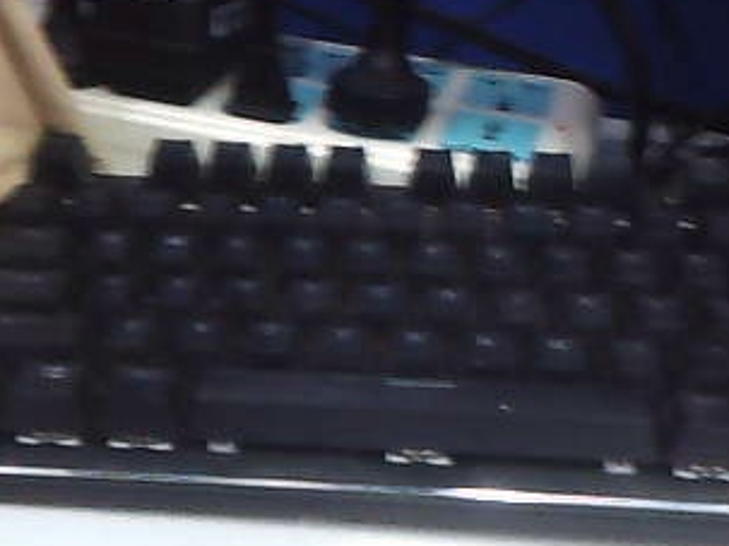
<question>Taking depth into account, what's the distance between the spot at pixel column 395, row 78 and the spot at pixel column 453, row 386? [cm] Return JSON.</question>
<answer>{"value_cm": 15.1}</answer>
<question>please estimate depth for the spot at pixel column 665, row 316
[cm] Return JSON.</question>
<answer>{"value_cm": 29.6}</answer>
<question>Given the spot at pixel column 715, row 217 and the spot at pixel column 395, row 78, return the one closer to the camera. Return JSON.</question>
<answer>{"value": "spot at pixel column 715, row 217"}</answer>
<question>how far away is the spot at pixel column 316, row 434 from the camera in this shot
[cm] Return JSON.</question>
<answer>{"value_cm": 26.9}</answer>
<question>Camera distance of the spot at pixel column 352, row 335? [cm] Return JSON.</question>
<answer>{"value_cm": 28.7}</answer>
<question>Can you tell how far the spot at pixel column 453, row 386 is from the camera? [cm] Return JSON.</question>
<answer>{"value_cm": 27.3}</answer>
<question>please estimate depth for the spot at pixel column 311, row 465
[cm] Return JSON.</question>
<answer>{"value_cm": 27.0}</answer>
